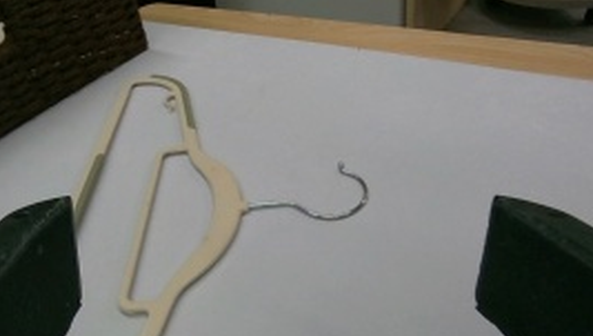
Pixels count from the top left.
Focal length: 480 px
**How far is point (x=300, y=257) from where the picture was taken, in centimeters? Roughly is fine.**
~28 cm

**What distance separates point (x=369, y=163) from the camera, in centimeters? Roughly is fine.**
~34 cm

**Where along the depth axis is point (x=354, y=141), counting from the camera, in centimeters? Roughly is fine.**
~36 cm

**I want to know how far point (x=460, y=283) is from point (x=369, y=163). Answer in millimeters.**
~109 mm

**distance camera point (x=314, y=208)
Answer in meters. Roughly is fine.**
~0.31 m

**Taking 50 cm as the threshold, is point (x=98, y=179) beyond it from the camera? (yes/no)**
no

